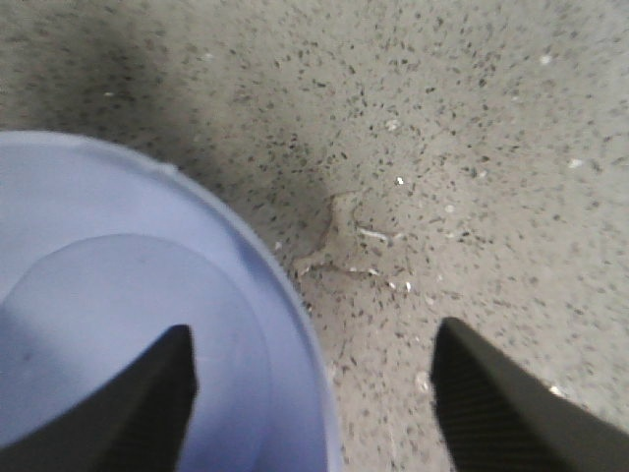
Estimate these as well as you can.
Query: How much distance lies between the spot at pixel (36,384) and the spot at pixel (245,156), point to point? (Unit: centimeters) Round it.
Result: 11 centimeters
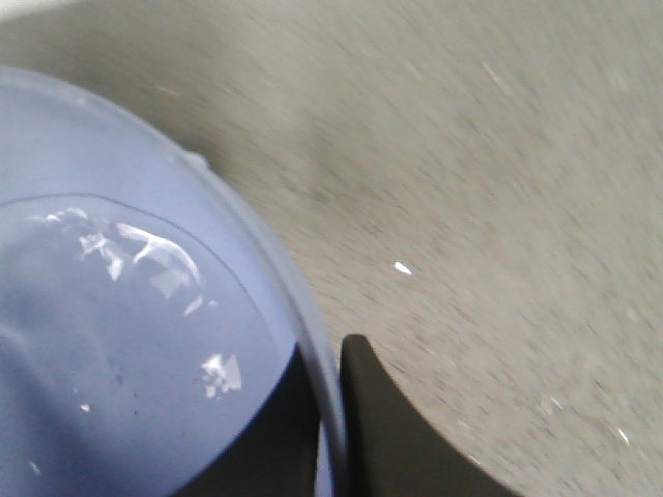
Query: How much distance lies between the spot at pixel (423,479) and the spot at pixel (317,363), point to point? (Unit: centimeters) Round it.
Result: 4 centimeters
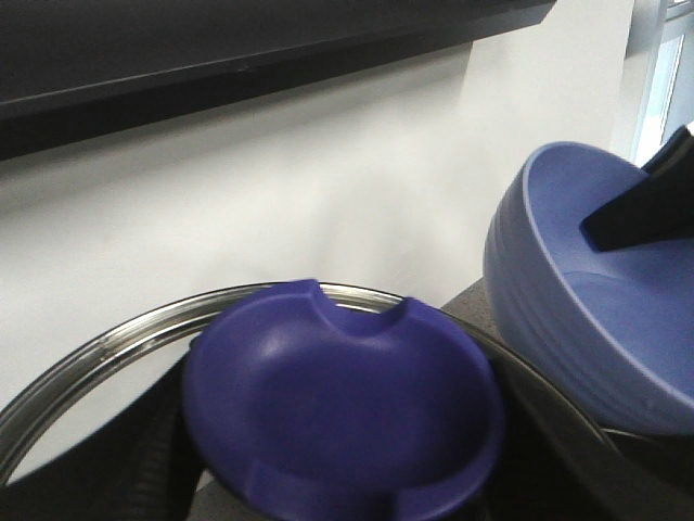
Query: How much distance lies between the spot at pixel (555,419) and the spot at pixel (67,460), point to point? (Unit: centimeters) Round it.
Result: 7 centimeters
